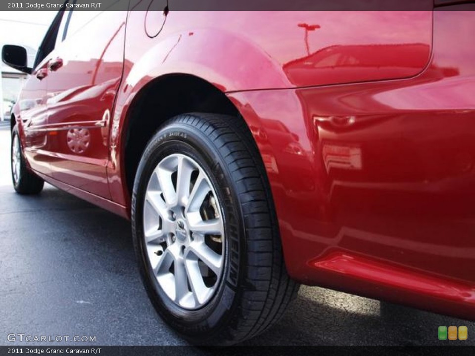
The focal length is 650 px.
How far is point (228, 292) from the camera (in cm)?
181.8
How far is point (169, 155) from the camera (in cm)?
203.8
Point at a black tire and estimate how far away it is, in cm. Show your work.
Position in the image: (244, 232)
Edges: (201, 113), (240, 340)
Size in the image = √((240 - 201)² + (340 - 113)²) = 230 px
True size ≈ 64.7 cm
Distance = focal length × true size / size in the image = 650 × 64.7 / 230 = 182.8 cm
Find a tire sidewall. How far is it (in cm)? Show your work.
Position in the image: (231, 227)
Edges: (179, 123), (202, 339)
Size in the image = √((202 - 179)² + (339 - 123)²) = 217 px
True size ≈ 63.8 cm
Distance = focal length × true size / size in the image = 650 × 63.8 / 217 = 191.1 cm
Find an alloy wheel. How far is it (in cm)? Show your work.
Position in the image: (184, 231)
Edges: (174, 155), (193, 308)
Size in the image = √((193 - 174)² + (308 - 155)²) = 154 px
True size ≈ 47.7 cm
Distance = focal length × true size / size in the image = 650 × 47.7 / 154 = 201.3 cm
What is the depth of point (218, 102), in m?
2.20
